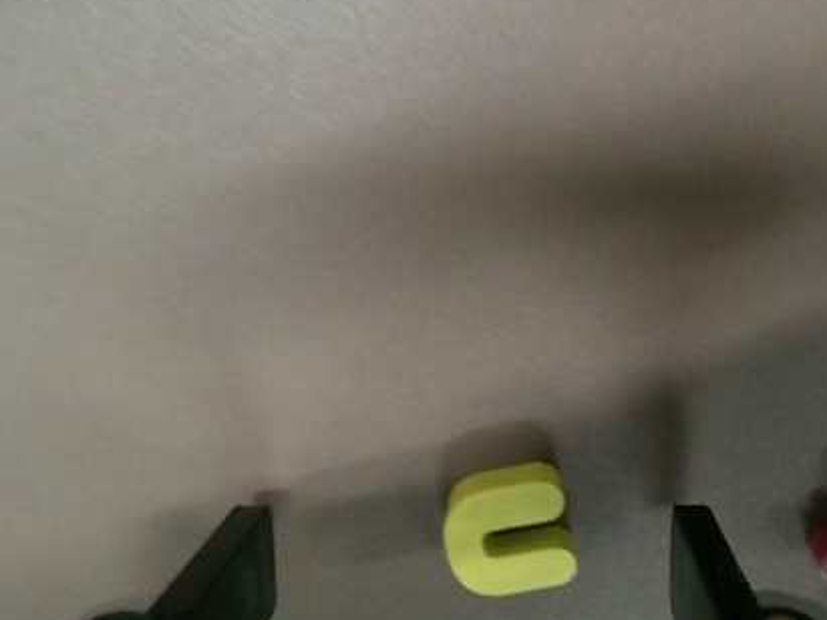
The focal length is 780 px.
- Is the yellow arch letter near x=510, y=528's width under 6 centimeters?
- Yes.
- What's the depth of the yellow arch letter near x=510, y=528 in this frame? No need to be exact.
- Approximately 0.16 meters.
